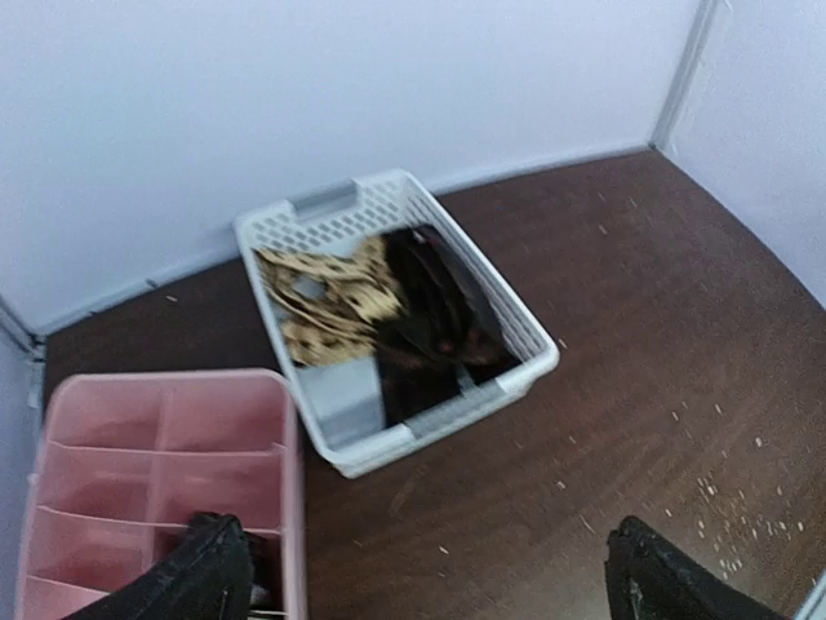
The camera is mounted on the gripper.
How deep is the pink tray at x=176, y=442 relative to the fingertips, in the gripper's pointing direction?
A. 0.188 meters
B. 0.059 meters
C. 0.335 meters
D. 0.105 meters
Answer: A. 0.188 meters
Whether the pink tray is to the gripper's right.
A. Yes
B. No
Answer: B. No
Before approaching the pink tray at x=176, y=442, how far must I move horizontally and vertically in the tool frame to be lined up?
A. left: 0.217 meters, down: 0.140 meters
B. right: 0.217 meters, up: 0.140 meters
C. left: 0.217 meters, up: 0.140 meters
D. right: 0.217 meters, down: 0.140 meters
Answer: A. left: 0.217 meters, down: 0.140 meters
